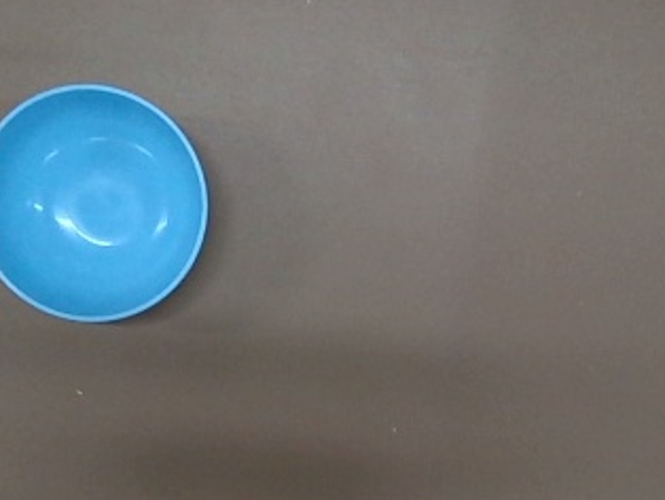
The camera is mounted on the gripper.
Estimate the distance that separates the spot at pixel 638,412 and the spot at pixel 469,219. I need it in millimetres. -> 172 mm.
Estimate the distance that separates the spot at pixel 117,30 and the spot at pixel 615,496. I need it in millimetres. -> 444 mm.
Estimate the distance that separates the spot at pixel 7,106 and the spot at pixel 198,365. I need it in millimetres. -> 203 mm.
